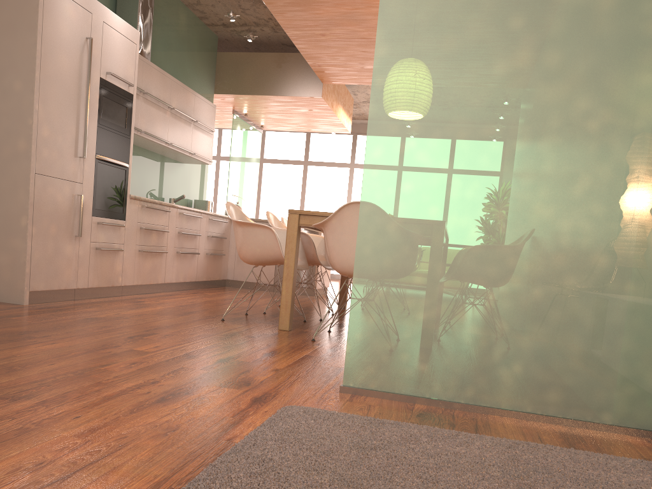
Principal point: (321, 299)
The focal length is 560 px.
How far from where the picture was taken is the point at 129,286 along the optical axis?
16.7 ft

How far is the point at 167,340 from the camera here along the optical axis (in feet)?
9.91

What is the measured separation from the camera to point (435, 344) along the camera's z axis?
214cm

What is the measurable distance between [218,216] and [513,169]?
5.13m

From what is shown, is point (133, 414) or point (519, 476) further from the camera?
point (133, 414)

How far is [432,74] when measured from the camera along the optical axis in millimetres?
2082

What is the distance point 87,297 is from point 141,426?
325 cm

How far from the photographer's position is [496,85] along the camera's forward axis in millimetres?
2034

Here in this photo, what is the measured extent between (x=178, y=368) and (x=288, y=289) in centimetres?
147

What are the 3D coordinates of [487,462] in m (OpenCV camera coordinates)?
(0.45, 0.44, 1.52)

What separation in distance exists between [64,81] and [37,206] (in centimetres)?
93

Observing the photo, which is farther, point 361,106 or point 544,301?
point 361,106

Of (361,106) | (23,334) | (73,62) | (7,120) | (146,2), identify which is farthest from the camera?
(361,106)

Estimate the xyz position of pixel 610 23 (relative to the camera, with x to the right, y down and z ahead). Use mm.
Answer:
(995, -949, 1937)

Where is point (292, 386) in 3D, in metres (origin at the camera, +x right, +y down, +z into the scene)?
(-0.12, 0.35, 2.25)

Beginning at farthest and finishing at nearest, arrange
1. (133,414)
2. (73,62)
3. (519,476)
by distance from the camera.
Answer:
(73,62) → (133,414) → (519,476)

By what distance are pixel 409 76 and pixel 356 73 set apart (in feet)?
17.2

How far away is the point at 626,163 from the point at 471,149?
20.7 inches

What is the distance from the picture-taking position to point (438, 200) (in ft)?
6.90

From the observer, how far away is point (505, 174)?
2043mm

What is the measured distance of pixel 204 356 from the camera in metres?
2.69

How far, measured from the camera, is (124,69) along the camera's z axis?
4.66 metres

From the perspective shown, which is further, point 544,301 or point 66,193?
point 66,193
